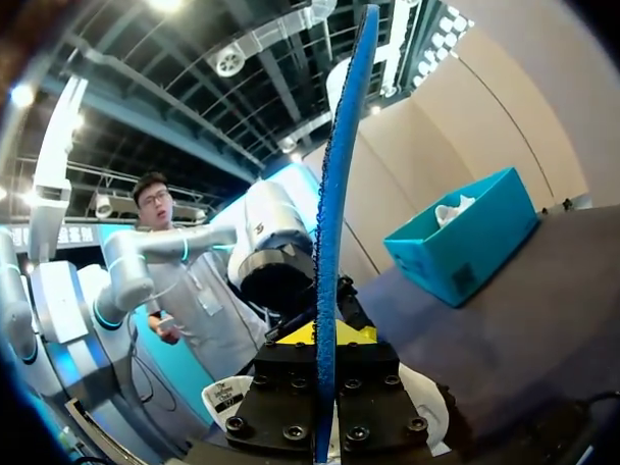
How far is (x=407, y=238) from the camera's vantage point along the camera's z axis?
65.7 cm

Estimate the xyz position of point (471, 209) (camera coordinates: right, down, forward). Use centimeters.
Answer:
(27.9, -4.4, 29.6)

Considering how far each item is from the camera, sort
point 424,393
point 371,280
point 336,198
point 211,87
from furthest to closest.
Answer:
1. point 211,87
2. point 371,280
3. point 424,393
4. point 336,198

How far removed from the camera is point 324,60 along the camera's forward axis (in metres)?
3.930

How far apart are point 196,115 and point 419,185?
4811 millimetres

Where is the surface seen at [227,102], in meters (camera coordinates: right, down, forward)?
(-2.022, -3.115, 4.208)

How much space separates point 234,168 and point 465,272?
6.545 metres

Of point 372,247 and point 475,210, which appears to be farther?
point 372,247

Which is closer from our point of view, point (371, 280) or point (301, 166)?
point (371, 280)

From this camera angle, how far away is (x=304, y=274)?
0.780ft

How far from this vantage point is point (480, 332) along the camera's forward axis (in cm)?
20.1

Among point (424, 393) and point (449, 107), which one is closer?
point (424, 393)

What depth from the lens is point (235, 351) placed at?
0.774 metres

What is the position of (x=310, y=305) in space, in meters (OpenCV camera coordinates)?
(0.000, 0.087, 0.246)

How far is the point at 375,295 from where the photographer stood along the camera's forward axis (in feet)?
2.177

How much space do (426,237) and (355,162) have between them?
154.2 cm

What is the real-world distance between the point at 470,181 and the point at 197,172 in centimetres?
649.1

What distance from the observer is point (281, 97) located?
4716 millimetres

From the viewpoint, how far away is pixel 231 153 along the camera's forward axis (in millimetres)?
5953

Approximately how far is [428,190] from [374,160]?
0.611 meters

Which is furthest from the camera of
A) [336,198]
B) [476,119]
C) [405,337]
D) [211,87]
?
[211,87]

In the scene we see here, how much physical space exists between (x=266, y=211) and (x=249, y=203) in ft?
0.210

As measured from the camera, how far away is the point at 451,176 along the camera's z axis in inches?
70.02
